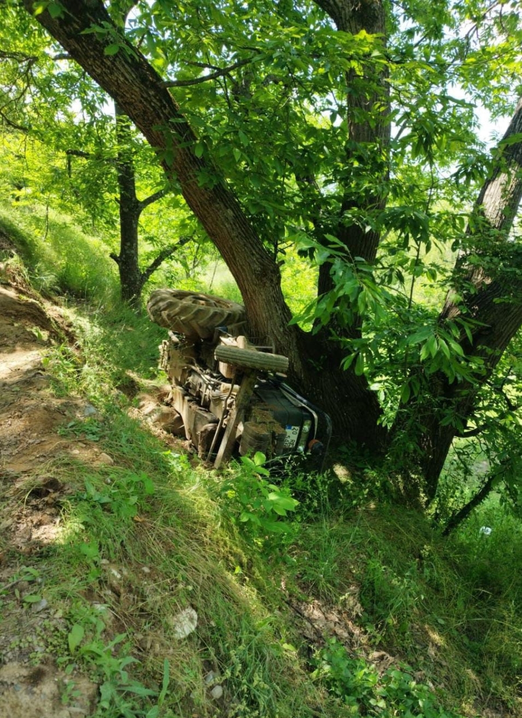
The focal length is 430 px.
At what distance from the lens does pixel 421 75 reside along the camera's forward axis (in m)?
3.86

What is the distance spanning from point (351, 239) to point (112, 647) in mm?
4242

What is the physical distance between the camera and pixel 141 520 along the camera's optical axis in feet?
8.59

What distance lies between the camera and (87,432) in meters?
3.32

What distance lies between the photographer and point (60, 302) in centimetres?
664

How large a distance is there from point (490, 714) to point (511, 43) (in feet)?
19.4

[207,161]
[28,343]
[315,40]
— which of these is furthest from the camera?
[28,343]

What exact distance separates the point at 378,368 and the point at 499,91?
16.6 ft

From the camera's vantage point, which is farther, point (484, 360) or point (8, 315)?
point (8, 315)

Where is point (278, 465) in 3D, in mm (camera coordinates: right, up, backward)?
(157, -973, -3939)

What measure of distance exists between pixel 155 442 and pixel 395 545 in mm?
2332

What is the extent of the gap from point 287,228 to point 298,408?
5.38ft

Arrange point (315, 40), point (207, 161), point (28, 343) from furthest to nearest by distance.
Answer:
point (28, 343) → point (207, 161) → point (315, 40)

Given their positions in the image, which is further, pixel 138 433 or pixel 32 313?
pixel 32 313

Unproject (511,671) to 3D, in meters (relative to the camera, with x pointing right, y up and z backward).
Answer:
(1.81, -2.26, -3.11)

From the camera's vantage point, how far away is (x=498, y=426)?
12.3ft

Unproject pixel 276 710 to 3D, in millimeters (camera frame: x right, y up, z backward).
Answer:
(76, -1685, -2057)

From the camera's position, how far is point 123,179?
8.43m

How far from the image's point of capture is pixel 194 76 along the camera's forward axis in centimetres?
430

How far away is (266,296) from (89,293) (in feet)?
15.6

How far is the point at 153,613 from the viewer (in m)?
2.14

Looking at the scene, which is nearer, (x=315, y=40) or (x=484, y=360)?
(x=315, y=40)

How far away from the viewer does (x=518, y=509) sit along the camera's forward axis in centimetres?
367
